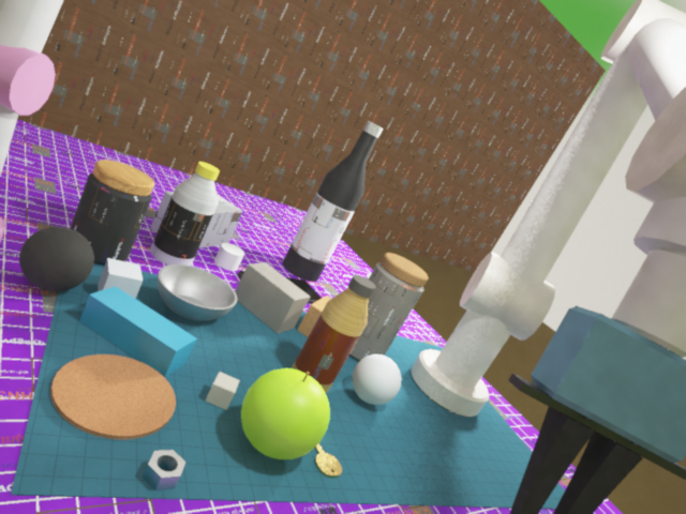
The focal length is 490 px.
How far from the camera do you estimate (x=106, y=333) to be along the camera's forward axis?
49.5cm

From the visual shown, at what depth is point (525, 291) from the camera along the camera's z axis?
67.0 centimetres

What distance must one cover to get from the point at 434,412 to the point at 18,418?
19.52 inches

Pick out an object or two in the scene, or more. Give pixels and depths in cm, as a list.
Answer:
- bottle (336,333): 56.0 cm
- bowl (195,291): 64.8 cm
- block (271,297): 67.3 cm

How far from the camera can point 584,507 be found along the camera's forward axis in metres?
0.309

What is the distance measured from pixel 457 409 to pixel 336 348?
0.247 metres

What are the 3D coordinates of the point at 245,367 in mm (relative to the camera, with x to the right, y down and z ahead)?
(-112, 128, 566)

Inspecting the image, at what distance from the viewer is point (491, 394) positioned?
84.0 centimetres

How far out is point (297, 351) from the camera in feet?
2.148

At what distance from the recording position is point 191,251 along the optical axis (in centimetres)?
70.9

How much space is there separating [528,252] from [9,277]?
627mm

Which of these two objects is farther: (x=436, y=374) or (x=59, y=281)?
(x=436, y=374)

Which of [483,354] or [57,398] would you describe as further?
[483,354]

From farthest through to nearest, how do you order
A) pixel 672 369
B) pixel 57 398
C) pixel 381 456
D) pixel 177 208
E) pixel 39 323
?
pixel 177 208, pixel 381 456, pixel 39 323, pixel 57 398, pixel 672 369

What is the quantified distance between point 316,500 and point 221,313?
24.6 cm

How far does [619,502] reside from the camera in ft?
7.597

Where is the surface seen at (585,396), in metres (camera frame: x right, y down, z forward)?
(0.145, 0.083, 0.293)

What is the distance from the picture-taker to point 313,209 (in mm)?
875
